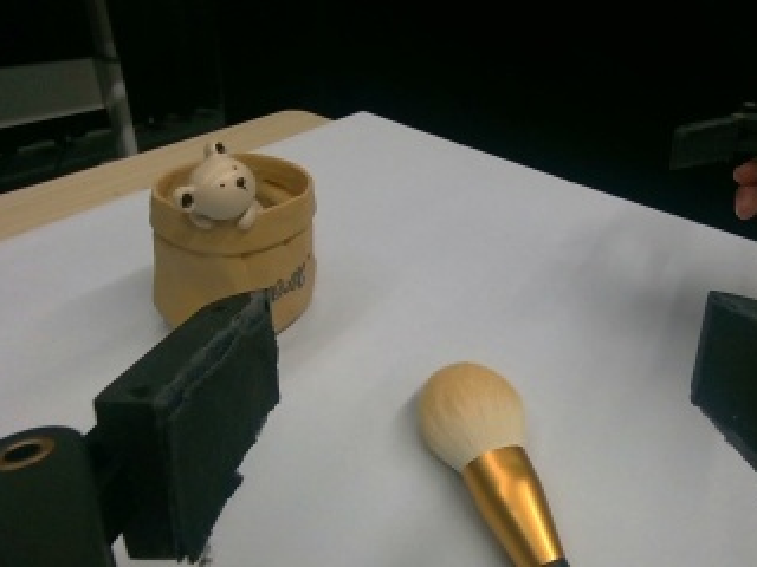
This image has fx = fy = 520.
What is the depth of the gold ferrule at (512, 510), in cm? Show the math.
Physical size ≈ 2.4 cm
Edges: (488, 523), (543, 495)
Size in pixels = √((543 - 488)² + (523 - 495)²) = 62 px
Distance from the camera = focal length · physical size / size in pixels = 520 · 2.4 / 62 = 20.1 cm
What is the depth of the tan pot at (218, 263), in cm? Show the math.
Physical size ≈ 7.2 cm
Edges: (155, 246), (311, 241)
Size in pixels = √((311 - 155)² + (246 - 241)²) = 156 px
Distance from the camera = focal length · physical size / size in pixels = 520 · 7.2 / 156 = 24.0 cm
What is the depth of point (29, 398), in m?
0.225
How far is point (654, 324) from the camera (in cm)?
33.8
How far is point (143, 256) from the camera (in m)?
0.318
